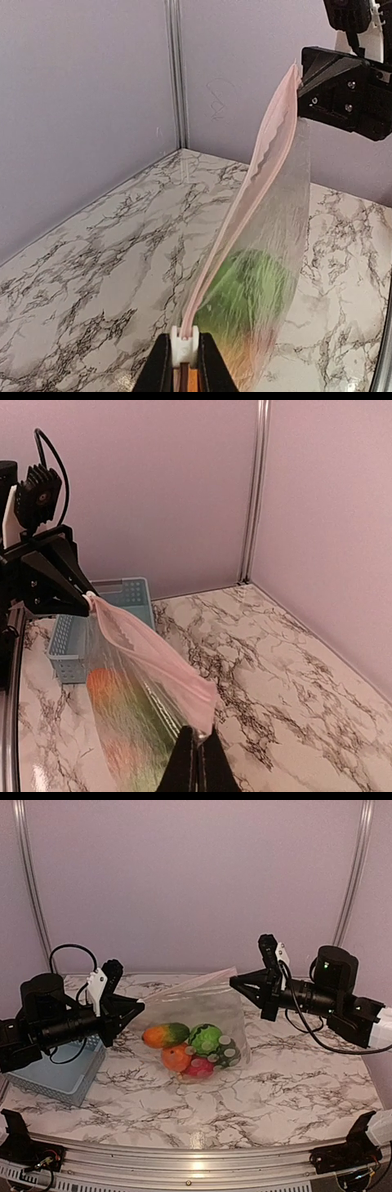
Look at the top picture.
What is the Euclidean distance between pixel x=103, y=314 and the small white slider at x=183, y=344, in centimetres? Approx. 38.6cm.
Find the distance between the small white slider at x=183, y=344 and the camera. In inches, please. Approx. 3.3in.
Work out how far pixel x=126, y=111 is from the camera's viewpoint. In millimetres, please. Approx. 733mm.
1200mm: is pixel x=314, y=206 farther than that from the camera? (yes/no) No.
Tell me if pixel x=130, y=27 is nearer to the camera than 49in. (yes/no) Yes.
